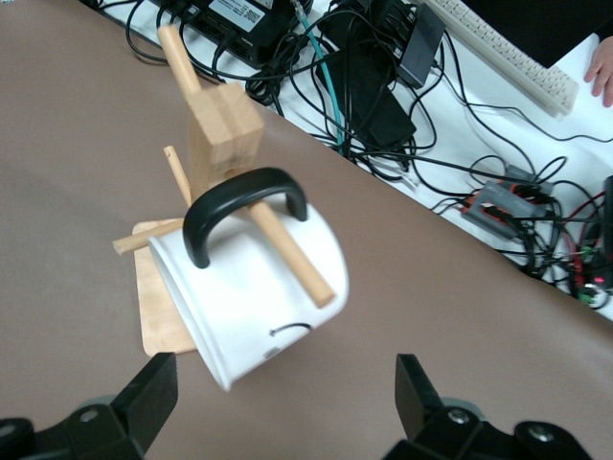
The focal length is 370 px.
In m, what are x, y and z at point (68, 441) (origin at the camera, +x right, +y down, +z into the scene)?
(-0.063, 0.054, 0.096)

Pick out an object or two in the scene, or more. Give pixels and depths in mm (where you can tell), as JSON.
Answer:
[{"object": "power strip", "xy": [383, 77]}, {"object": "cup", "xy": [249, 287], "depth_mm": 184}]

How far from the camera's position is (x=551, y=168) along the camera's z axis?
0.706 metres

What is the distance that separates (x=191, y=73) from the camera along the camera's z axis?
0.568 ft

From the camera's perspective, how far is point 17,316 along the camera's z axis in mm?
398

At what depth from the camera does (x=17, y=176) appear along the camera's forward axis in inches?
17.42

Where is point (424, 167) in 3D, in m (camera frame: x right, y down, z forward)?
(0.194, -0.113, 0.626)

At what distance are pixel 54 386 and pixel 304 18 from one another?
23.27 inches

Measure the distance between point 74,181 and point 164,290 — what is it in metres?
0.180

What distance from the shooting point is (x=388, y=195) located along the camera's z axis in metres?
0.575

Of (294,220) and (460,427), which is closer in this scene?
(460,427)

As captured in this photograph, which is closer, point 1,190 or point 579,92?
point 1,190

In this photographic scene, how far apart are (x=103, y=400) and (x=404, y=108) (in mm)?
612

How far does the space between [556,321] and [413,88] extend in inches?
18.15

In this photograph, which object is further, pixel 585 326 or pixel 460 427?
pixel 585 326

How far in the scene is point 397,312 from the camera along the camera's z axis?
0.518 meters

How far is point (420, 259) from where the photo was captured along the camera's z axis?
0.556 metres

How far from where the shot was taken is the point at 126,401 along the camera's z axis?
0.379ft
